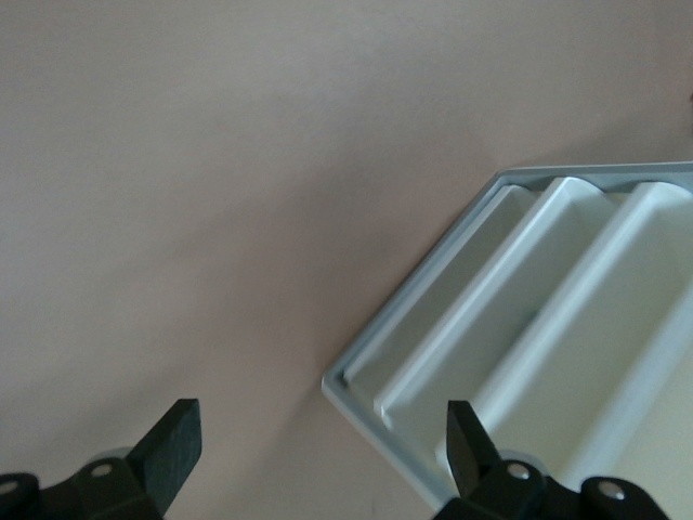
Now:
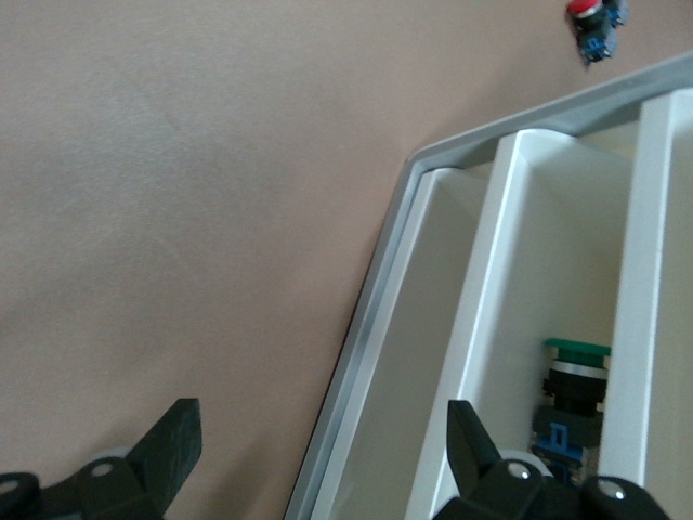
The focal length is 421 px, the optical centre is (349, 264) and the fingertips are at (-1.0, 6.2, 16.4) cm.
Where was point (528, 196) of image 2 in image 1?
[560, 220]
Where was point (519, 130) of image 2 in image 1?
[568, 176]
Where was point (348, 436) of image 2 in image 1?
[394, 322]
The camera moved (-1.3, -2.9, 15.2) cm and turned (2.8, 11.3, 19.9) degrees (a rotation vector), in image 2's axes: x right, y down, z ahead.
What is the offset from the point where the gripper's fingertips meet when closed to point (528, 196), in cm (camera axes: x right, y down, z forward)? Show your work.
Same point in image 1: (560, 220)
Lens distortion: small
Without the rotation = (560, 220) rotated by (-2.8, -11.3, -19.9) degrees = (443, 192)
Disparity in x = 443 − 528 = -85 px
Pixels from centre = 443 − 349 = 94 px
Depth = (focal length × move right − pixels from centre × move ahead) ÷ disparity = (421 × (-1.3) − 94 × 15.2) ÷ (-85) = (-547.3 − 1428.8) ÷ (-85) = -1976.1 ÷ (-85) = 23.2 cm
Right of the camera = (x − centre x) × depth ÷ focal length = (528 − 349) × 23.2 ÷ 421 = 9.9 cm
Down from the camera = (y − centre y) × depth ÷ focal length = (196 − 264) × 23.2 ÷ 421 = -3.7 cm
From the fingertips = (right, down, depth) − fingertips = (9.9, -3.7, 23.2) − (-1.0, 6.2, 16.4) = (10.9, -9.9, 6.8) cm
Would the fingertips close on that exact spot? no
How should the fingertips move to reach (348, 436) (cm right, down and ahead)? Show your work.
Same point in image 1: (394, 322)
Lens distortion: small
Without the rotation = (394, 322) rotated by (-2.8, -11.3, -19.9) degrees = (333, 338)
Disparity in y = 338 − 436 = -98 px
Pixels from centre = 338 − 264 = 74 px
Depth = (focal length × move down − pixels from centre × move ahead) ÷ disparity = (421 × (-2.9) − 74 × 15.2) ÷ (-98) = (-1220.9 − 1124.8) ÷ (-98) = -2345.7 ÷ (-98) = 23.9 cm
Right of the camera = (x − centre x) × depth ÷ focal length = (348 − 349) × 23.9 ÷ 421 = -0.1 cm
Down from the camera = (y − centre y) × depth ÷ focal length = (436 − 264) × 23.9 ÷ 421 = 9.8 cm
From the fingertips = (right, down, depth) − fingertips = (-0.1, 9.8, 23.9) − (-1.0, 6.2, 16.4) = (0.9, 3.6, 7.5) cm
Would the fingertips close on that exact spot? no
